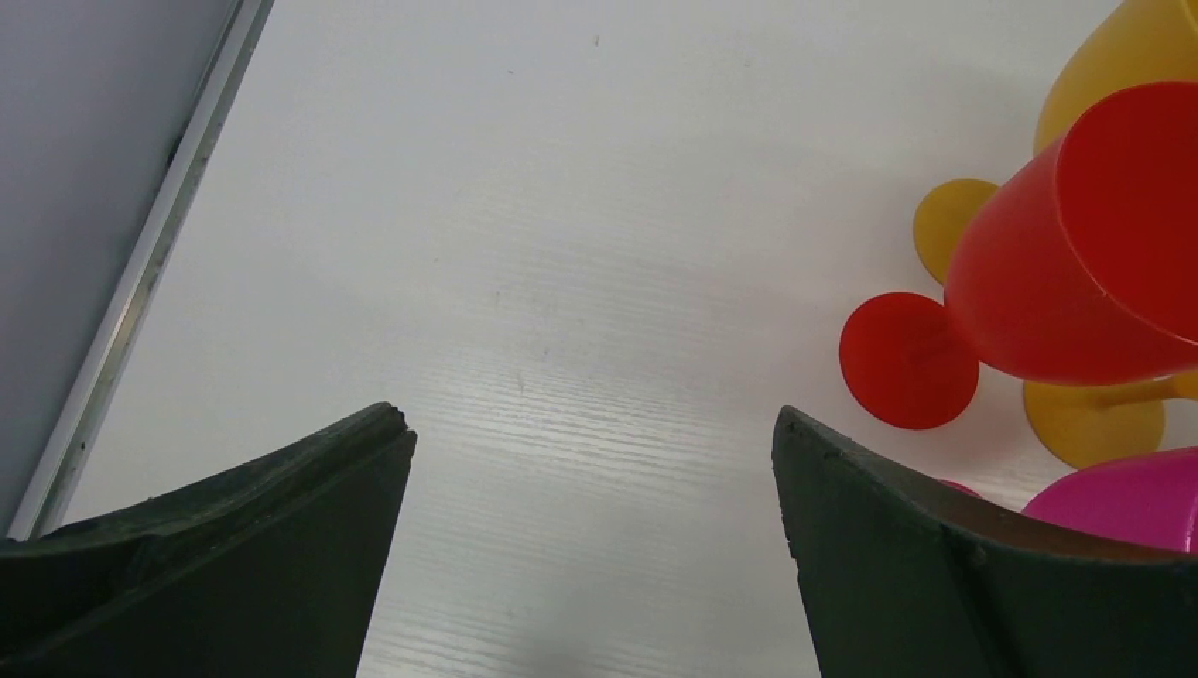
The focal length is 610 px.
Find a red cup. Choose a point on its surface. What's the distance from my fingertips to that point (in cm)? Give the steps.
Where the fingertips would meet: at (587, 414), depth ~ 14.9 cm
Red cup: at (1071, 286), depth ~ 16.5 cm
Forward = object depth - fingertip depth = 16.5 - 14.9 = 1.6 cm
Right of the fingertips ~ 13.1 cm
Down from the fingertips ~ -3.3 cm
Total distance = sqrt(forward**2 + right**2 + down**2) = sqrt(1.6**2 + 13.1**2 + (-3.3)**2) = 13.6 cm
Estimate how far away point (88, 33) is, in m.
0.32
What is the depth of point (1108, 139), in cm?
18.4
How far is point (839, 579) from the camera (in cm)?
10.4
